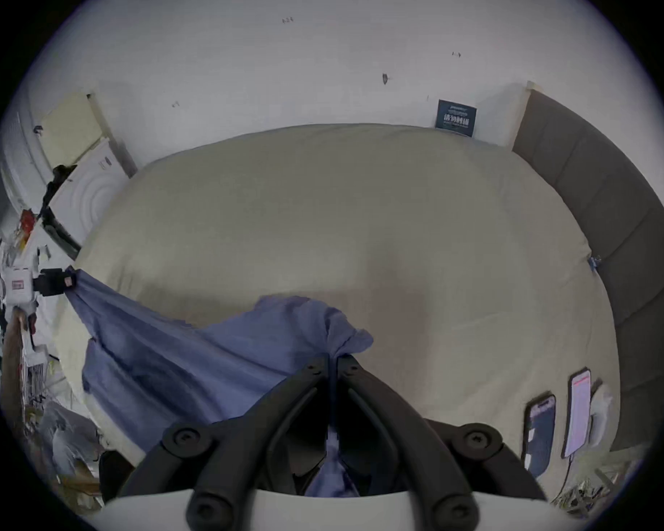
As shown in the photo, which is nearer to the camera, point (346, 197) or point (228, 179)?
point (346, 197)

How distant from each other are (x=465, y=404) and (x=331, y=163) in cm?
55.2

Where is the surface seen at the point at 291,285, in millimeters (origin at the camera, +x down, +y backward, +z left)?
(29, -299, 59)

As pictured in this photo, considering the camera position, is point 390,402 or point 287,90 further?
point 287,90

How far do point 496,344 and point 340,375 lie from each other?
0.265 metres

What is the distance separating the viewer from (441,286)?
270 millimetres

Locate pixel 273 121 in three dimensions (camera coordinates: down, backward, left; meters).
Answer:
(-0.625, -0.728, 0.255)

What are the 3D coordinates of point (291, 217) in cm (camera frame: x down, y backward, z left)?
(-9.1, -37.9, 7.7)

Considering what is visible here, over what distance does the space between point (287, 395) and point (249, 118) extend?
39.99 inches

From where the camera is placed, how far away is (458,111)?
1.877ft

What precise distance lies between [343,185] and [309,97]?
1.817ft

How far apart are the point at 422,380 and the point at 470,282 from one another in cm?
16.3

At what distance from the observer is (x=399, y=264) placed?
29.8 centimetres

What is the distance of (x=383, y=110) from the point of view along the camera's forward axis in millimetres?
652

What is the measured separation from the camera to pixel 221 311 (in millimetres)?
285

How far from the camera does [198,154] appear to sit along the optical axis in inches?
27.89

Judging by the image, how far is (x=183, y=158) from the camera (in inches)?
28.59

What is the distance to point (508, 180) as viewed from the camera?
1.307 feet

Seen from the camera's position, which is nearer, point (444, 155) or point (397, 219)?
point (397, 219)

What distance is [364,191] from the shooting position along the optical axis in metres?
0.401

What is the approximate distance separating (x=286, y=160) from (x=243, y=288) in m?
0.395

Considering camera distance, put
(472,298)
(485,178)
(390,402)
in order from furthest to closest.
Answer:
(485,178) → (472,298) → (390,402)

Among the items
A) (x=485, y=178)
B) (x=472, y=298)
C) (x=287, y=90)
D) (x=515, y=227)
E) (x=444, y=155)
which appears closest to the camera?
(x=472, y=298)
